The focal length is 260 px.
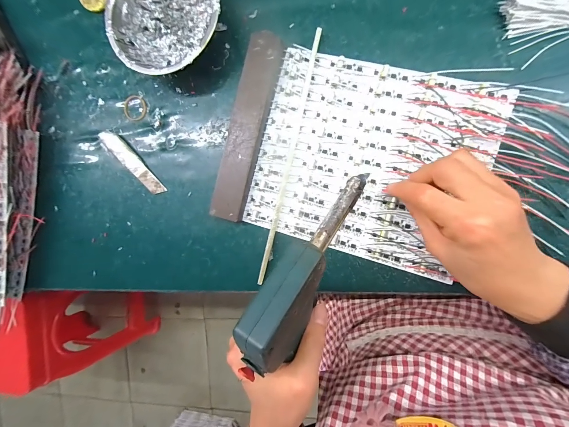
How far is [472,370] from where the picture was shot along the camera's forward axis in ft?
0.767

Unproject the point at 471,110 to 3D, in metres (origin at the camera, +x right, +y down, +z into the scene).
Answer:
(0.181, -0.100, 0.248)

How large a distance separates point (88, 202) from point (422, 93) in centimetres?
41.4

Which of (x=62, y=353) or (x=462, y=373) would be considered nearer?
(x=462, y=373)

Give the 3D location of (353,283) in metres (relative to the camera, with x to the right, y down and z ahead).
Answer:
(0.076, 0.078, 0.283)

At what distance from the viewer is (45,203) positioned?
0.343 meters

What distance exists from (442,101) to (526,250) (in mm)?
155

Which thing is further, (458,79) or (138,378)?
(138,378)

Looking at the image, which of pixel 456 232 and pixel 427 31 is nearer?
pixel 456 232

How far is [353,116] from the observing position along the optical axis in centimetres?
27.1

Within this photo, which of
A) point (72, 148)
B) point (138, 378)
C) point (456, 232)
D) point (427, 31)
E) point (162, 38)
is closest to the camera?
point (456, 232)

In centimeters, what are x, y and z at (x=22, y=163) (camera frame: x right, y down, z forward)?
(-33.6, -6.3, 32.7)

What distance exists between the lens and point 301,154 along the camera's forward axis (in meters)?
0.281

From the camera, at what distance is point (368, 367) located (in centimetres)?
25.9

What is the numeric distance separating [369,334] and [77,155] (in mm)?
446

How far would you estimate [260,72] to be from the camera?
0.271 m

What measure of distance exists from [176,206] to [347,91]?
0.235 meters

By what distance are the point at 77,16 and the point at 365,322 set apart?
21.49 inches

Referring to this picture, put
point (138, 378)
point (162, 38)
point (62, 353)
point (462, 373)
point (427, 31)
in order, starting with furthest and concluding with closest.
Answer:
point (138, 378) > point (62, 353) > point (162, 38) > point (427, 31) > point (462, 373)

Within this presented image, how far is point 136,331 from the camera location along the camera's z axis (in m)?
1.142

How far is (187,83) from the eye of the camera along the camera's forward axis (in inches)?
11.83

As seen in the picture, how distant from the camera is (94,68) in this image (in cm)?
32.0

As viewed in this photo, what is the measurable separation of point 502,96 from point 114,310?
50.54 inches
